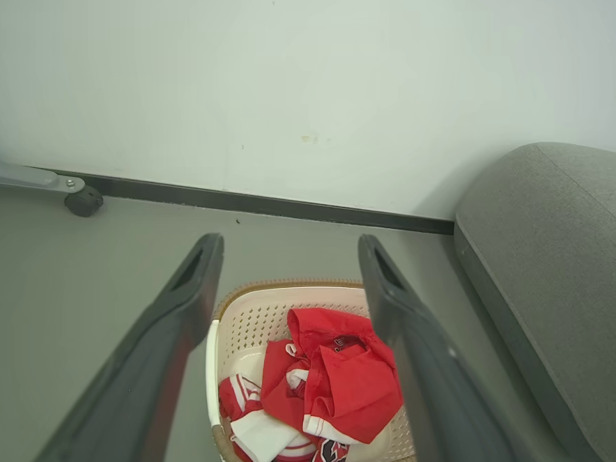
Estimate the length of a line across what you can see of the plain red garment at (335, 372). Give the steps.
True span ≈ 16.5 cm
Edges: (319, 436), (350, 314)
Apparent span = √((350 - 319)² + (436 - 314)²) = 126 px
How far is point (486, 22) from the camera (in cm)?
51.7
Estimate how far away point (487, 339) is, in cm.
65.4
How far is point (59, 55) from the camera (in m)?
0.507
